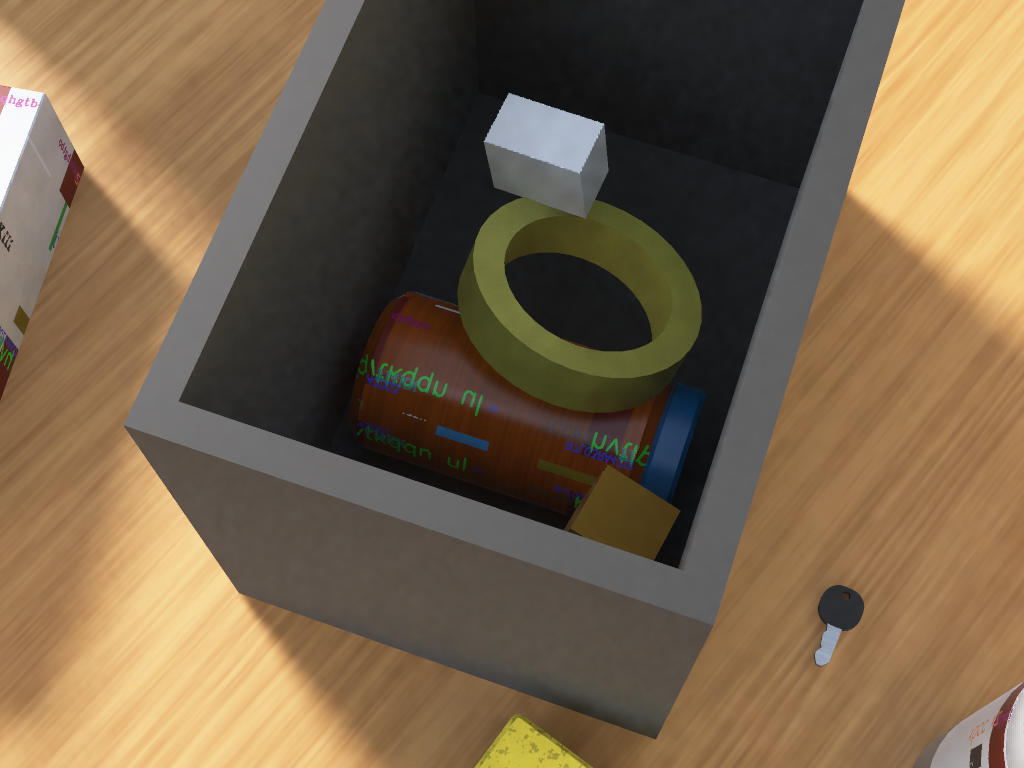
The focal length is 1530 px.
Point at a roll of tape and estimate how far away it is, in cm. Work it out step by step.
Location: (558, 359)
Endpoints: (471, 250), (684, 356)
Size in the image = sqrt((684 - 471)**2 + (356 - 250)**2) = 238 px
True size ~ 10.0 cm
Distance from the camera = focal length * true size / size in the image = 1530 * 10.0 / 238 = 64.3 cm
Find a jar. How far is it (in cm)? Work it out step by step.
Location: (500, 424)
Endpoints: (361, 360), (682, 467)
Size in the image = sqrt((682 - 361)**2 + (467 - 360)**2) = 338 px
True size ~ 14.6 cm
Distance from the camera = focal length * true size / size in the image = 1530 * 14.6 / 338 = 66.1 cm
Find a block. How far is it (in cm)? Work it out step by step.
Location: (547, 155)
Endpoints: (487, 134), (605, 175)
Size in the image = sqrt((605 - 487)**2 + (175 - 134)**2) = 125 px
True size ~ 5.6 cm
Distance from the camera = focal length * true size / size in the image = 1530 * 5.6 / 125 = 68.5 cm
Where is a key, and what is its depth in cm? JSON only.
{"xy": [837, 618], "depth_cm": 69.2}
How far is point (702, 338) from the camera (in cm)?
74.5
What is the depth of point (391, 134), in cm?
65.6
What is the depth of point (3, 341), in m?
0.728
